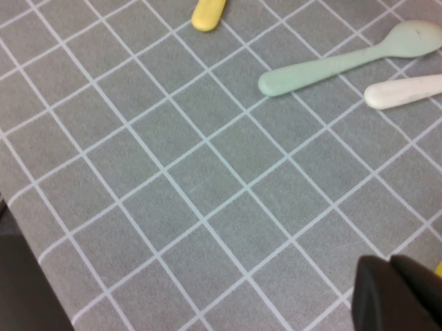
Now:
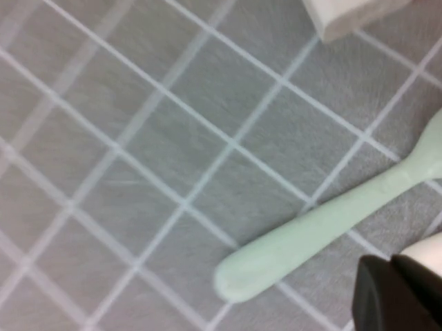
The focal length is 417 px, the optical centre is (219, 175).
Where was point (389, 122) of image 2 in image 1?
[371, 29]
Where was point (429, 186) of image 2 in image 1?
[387, 62]
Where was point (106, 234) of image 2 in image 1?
[189, 52]
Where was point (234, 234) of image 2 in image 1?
[271, 66]
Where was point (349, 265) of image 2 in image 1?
[337, 92]
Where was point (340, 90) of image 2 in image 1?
[347, 10]
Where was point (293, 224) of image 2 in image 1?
[310, 62]
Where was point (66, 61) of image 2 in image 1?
out of view
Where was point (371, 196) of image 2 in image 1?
[357, 57]
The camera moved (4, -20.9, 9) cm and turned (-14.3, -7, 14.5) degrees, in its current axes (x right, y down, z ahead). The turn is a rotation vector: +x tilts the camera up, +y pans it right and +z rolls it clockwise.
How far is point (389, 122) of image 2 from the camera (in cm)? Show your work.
Same point in image 1: (371, 29)
Lens distortion: small
Without the rotation = (371, 29) rotated by (14.3, 7, -14.5) degrees = (394, -164)
Parallax in y = -164 - 122 = -286 px
Pixels from centre = -164 - 175 = -339 px
Depth = (focal length * move down - pixels from centre * move ahead) / parallax = (417 * (-20.9) - (-339) * 9) / (-286) = (-8715.3 - (-3051)) / (-286) = -5664.3 / (-286) = 19.8 cm
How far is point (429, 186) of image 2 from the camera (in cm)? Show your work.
Same point in image 1: (387, 62)
Lens distortion: small
Without the rotation = (387, 62) rotated by (14.3, 7, -14.5) degrees = (420, -126)
Parallax in y = -126 - 186 = -312 px
Pixels from centre = -126 - 175 = -301 px
Depth = (focal length * move down - pixels from centre * move ahead) / parallax = (417 * (-20.9) - (-301) * 9) / (-312) = (-8715.3 - (-2709)) / (-312) = -6006.3 / (-312) = 19.3 cm
